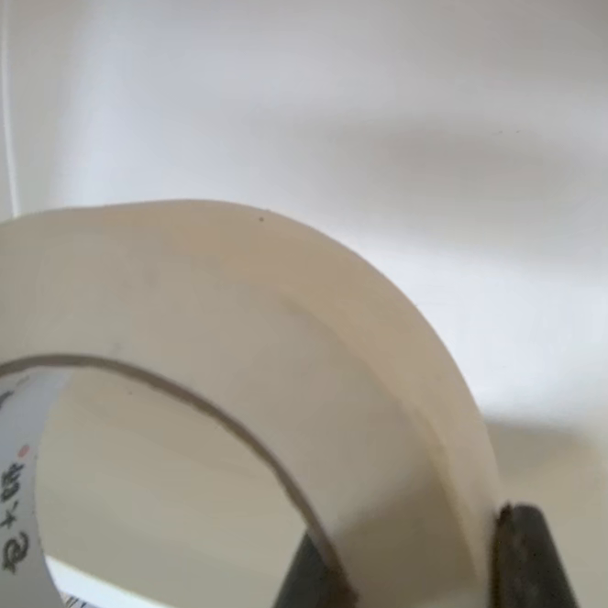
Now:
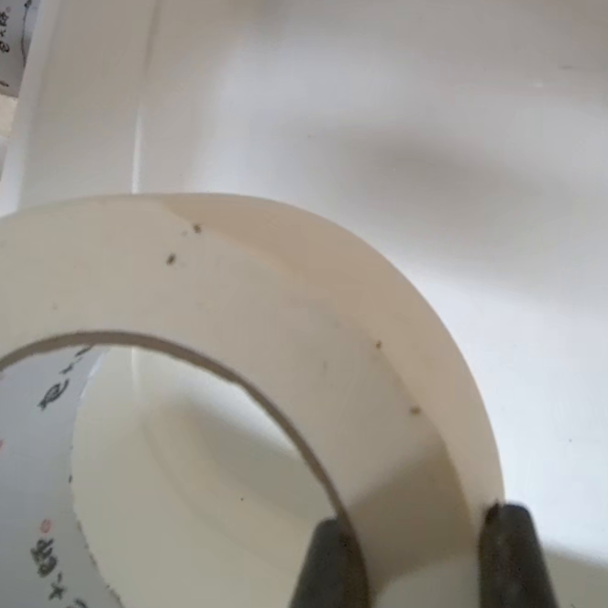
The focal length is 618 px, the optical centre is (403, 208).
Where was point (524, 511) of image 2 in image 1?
on the gripper
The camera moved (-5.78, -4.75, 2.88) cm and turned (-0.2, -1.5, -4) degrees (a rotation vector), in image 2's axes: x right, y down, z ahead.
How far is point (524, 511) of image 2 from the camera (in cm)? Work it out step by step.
In image 1: it moves with the camera, so can't triangulate
Depth by eye ~ 9.3 cm
